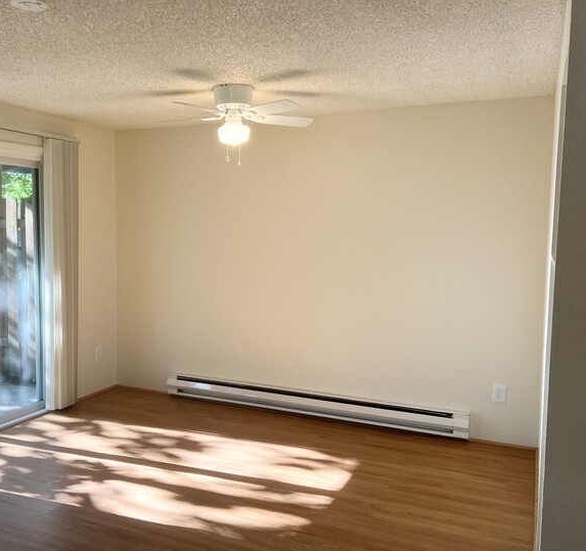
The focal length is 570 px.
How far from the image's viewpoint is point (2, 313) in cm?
437

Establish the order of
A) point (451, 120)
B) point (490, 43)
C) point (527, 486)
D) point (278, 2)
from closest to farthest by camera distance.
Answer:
point (278, 2), point (490, 43), point (527, 486), point (451, 120)

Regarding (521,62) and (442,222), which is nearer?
(521,62)

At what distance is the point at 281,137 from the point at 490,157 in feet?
5.32

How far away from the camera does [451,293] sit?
406 centimetres

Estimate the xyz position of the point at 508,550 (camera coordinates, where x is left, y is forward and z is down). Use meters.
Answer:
(-1.03, 2.68, 1.32)

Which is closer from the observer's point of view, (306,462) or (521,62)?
(521,62)

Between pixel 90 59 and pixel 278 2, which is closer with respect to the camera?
pixel 278 2

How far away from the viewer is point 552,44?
2643 millimetres

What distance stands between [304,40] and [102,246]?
3214 millimetres

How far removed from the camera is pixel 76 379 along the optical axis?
4805 millimetres

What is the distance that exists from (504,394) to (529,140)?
69.1 inches

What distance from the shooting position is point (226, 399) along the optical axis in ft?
16.0

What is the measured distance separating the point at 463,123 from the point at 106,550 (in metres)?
3.38

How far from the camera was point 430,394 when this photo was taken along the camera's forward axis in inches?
164

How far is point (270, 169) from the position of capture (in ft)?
15.1

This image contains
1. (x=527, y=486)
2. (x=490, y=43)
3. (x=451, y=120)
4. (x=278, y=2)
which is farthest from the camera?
(x=451, y=120)

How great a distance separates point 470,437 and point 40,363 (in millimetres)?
3465

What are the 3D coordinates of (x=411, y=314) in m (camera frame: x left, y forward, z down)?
(-0.88, 4.19, 0.29)

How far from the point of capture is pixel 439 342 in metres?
4.12

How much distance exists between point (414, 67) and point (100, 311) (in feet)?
11.6

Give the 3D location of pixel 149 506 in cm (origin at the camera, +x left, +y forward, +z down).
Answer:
(78, 308, 126)

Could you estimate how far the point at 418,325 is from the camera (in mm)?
4175
